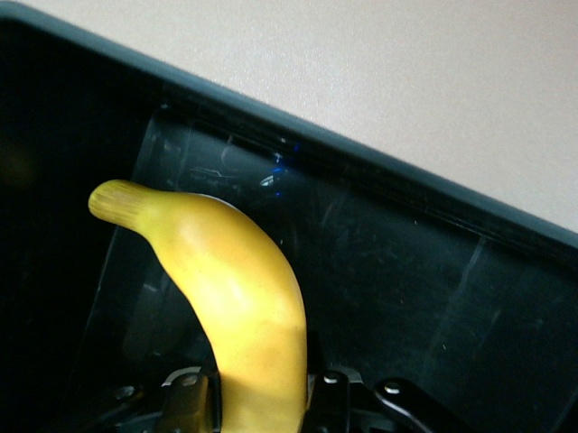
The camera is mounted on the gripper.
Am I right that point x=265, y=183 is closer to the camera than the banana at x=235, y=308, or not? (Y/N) N.
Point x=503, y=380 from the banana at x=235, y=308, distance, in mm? Approximately 193 mm.
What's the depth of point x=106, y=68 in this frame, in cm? Approximately 10.4 cm.
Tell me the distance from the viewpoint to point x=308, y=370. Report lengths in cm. Approximately 12.6 cm.
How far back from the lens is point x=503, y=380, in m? Approximately 0.215 m.
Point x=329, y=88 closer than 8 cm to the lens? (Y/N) N.
